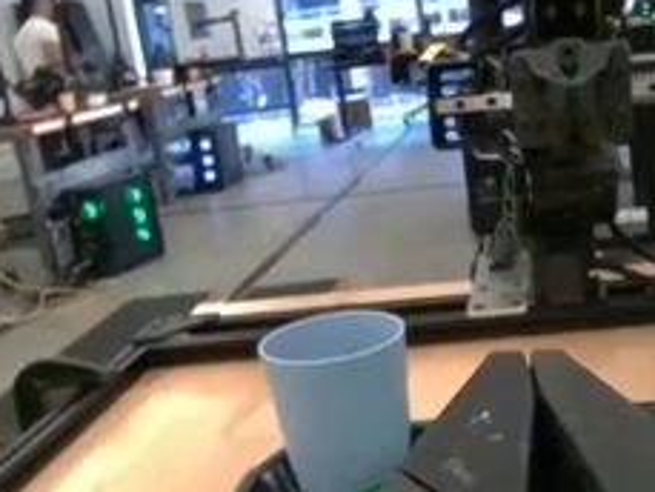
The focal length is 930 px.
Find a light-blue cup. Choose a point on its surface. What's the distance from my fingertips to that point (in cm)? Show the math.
Where the fingertips would meet: at (542, 399), depth: about 11.0 cm
Light-blue cup: at (356, 390), depth: about 46.9 cm
Ahead = object depth - fingertip depth = 46.9 - 11.0 = 35.9 cm
Right of the fingertips: about -6.1 cm
Down from the fingertips: about 5.8 cm
Straight-line distance = sqrt(ahead^2 + right^2 + down^2) = sqrt(35.9^2 + (-6.1)^2 + 5.8^2) = 36.9 cm
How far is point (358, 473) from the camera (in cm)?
48.5
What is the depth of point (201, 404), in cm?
69.8
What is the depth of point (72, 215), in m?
4.464
